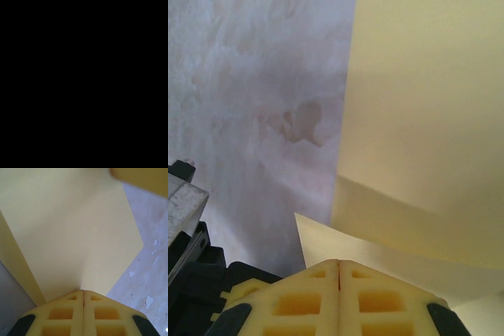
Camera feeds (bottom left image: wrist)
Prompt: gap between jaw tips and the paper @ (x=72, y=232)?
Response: Estimated at 4.0 cm.

